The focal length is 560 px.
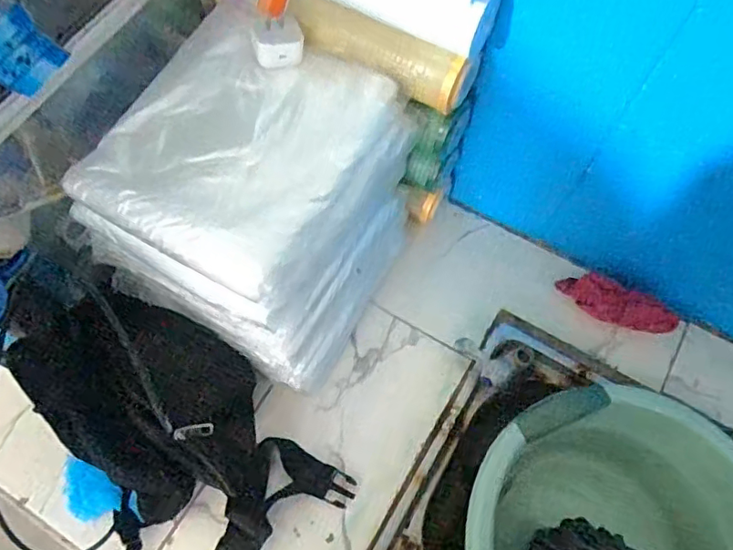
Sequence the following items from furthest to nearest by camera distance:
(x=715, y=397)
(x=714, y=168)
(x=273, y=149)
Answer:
(x=715, y=397) > (x=714, y=168) > (x=273, y=149)

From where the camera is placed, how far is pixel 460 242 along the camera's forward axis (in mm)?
727

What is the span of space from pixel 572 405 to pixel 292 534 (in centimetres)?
33.0

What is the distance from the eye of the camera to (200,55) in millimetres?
524

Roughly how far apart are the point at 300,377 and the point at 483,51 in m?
0.376

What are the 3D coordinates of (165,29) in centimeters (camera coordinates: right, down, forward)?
(-22.5, -27.5, 62.6)

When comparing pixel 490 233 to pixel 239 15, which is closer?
pixel 239 15

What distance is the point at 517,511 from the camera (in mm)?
723

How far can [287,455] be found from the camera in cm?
62.0

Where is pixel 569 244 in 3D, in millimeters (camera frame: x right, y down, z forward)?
(252, -38, 696)

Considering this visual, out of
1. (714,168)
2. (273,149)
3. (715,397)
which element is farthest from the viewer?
(715,397)

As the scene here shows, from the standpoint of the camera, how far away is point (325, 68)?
1.737 feet

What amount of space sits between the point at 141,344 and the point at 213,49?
1.011 ft

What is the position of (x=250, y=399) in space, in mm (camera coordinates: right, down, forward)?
(-131, 141, 633)

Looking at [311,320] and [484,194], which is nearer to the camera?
[311,320]

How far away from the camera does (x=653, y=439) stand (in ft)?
2.210

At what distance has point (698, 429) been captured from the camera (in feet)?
2.130

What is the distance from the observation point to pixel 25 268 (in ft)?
1.777

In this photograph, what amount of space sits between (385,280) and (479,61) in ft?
0.918

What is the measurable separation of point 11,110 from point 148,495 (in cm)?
38.9

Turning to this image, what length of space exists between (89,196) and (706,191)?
60.5 centimetres

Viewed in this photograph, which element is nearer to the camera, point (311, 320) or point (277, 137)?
point (277, 137)

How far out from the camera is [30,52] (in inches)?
16.08
